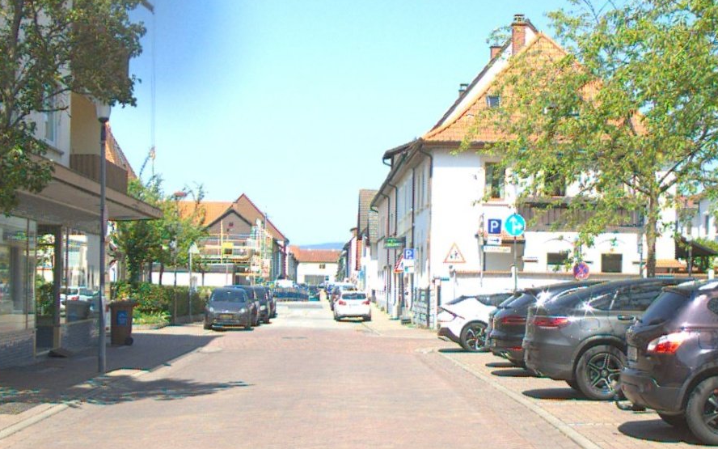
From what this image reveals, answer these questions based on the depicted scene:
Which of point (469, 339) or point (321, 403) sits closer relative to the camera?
point (321, 403)

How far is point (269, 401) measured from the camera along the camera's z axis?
55.8ft

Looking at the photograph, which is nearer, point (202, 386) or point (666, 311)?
point (666, 311)

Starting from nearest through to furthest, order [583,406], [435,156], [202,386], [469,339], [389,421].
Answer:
[389,421] < [583,406] < [202,386] < [469,339] < [435,156]

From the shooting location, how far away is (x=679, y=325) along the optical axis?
13179mm

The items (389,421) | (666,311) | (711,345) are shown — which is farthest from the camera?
(389,421)

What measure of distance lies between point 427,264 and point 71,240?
939 inches

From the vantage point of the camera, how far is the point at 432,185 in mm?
49046

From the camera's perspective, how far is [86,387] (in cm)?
1942

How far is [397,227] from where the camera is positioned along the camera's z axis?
71.1 meters

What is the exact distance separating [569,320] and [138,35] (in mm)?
6815

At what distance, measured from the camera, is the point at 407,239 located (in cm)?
6332

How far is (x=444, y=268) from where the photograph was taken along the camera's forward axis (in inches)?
1924

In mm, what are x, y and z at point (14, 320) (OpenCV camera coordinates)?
(-6618, 1763, 25226)

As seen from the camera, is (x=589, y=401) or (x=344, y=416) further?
(x=589, y=401)

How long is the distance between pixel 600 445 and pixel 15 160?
25.9 feet

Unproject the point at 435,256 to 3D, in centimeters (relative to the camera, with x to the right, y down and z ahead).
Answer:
(287, 112, 4892)

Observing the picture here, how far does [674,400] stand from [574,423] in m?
1.92

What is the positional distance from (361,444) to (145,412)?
173 inches

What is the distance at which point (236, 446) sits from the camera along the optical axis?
12391mm

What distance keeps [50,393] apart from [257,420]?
4686mm

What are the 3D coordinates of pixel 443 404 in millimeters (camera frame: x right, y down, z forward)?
(1116, 2263, 17166)

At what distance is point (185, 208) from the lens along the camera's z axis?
53436 millimetres
